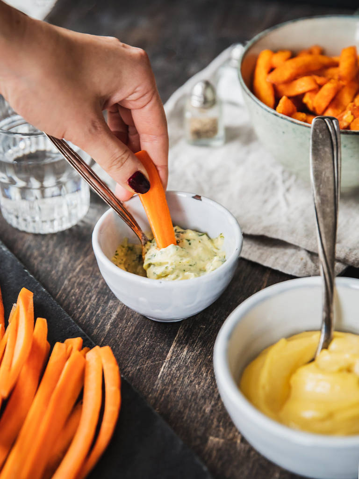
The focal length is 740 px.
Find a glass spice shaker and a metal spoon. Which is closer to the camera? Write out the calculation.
Glass spice shaker: at (204, 116), depth ≈ 66.0 cm
Metal spoon: at (325, 208), depth ≈ 44.0 cm
Comparison: 44.0 < 66.0
Answer: metal spoon
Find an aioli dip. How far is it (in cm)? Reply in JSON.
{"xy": [173, 257], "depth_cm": 48.2}
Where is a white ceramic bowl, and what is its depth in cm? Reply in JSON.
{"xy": [161, 290], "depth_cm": 44.9}
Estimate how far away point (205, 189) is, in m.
0.625
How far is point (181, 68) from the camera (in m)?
0.793
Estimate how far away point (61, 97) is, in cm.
43.8
